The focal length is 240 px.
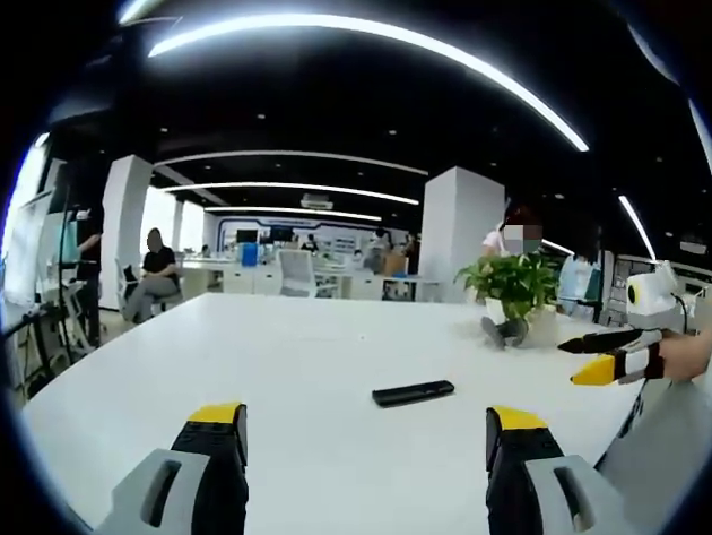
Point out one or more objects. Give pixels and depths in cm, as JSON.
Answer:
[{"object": "remote control", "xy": [414, 393], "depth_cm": 34.9}, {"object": "smooth counter", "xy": [278, 371], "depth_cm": 41.0}]

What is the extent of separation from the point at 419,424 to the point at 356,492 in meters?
0.151

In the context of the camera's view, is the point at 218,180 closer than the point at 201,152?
No

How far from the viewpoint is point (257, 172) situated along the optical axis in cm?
418.1

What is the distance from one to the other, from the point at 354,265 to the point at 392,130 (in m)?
2.008

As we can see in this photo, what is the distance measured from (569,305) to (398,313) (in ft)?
4.539

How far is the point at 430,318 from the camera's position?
0.938 meters

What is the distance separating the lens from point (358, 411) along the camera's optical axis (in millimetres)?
312

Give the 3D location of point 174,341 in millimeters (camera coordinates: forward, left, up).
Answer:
(449, 459, -169)

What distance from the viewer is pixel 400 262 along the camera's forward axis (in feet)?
10.653

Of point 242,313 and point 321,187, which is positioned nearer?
point 242,313

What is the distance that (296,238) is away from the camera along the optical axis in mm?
5494

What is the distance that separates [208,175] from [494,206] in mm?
5356

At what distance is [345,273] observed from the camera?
10.012 ft

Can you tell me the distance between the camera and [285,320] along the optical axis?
29.66 inches

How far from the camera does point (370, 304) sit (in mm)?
1128

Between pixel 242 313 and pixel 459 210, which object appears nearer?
pixel 242 313

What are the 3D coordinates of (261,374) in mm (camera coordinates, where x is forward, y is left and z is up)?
(387, 179, -195)
